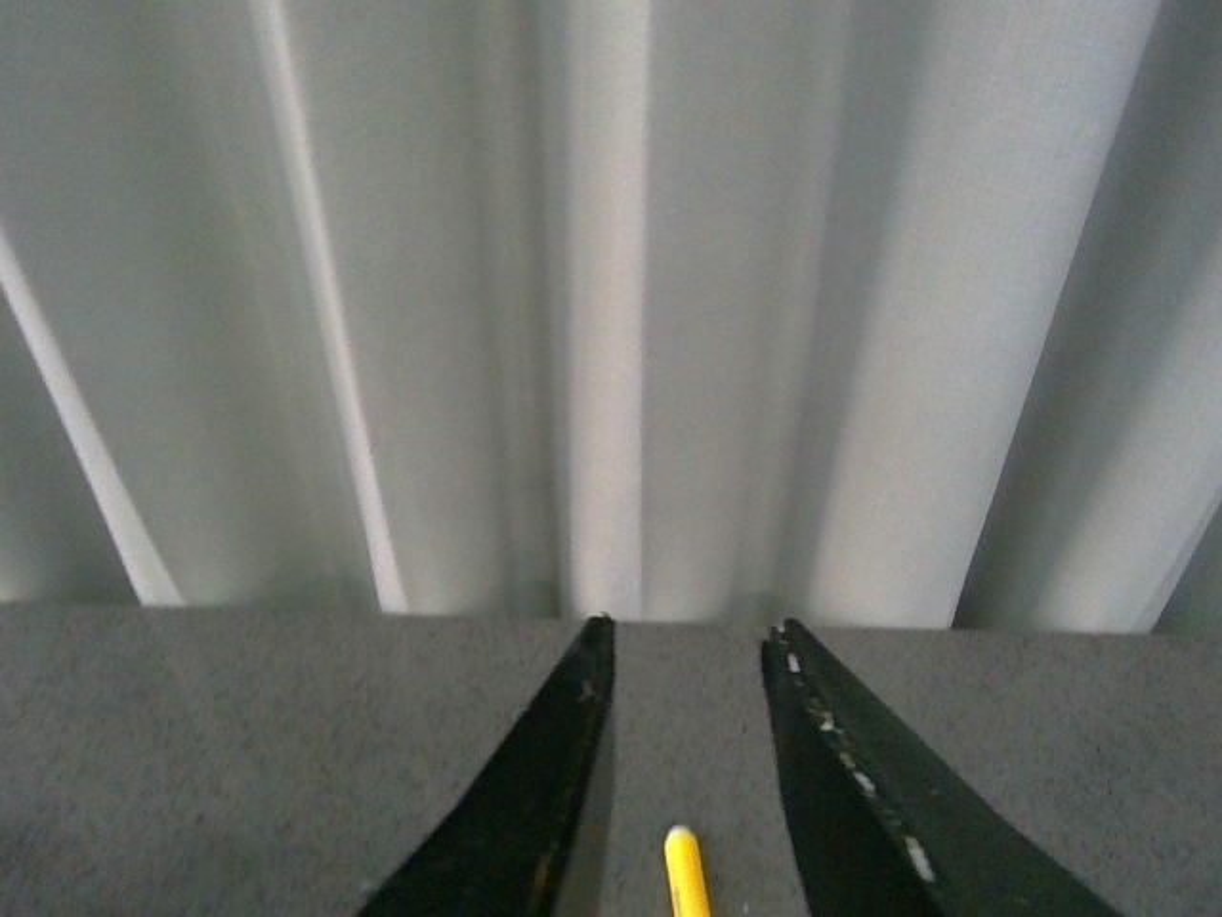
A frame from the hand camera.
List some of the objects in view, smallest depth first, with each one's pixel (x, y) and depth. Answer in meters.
- yellow marker: [682, 858], 0.362 m
- white curtain: [860, 312], 0.408 m

